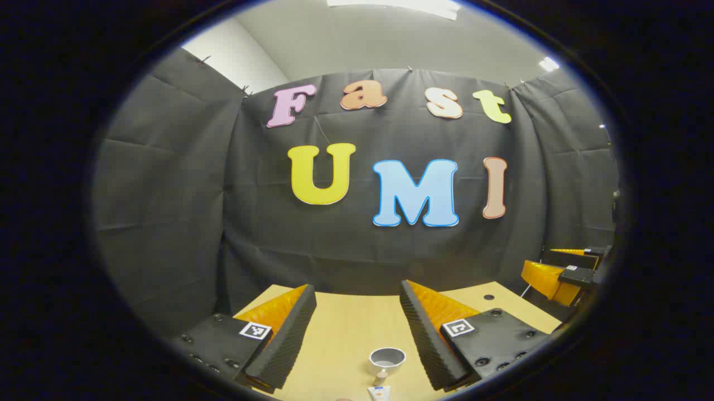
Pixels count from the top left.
which one is more distant point (241, 218) or the wooden desktop at (346, 328)
=> Point (241, 218).
What's the depth to point (236, 289)?
=> Approx. 86.4 cm.
I need to know which is nearer the camera, point (390, 314) or point (435, 170).
=> Point (390, 314).
What's the straight distance from the wooden desktop at (346, 328) over to point (387, 307)?
=> Approx. 22.0 cm.
What is the depth value of point (387, 307)?
=> Approx. 59.3 cm.
More than 40 cm between the camera and point (484, 272)?
=> Yes.
What depth would a depth sensor at the camera report for point (395, 90)?
=> Approx. 82.7 cm.
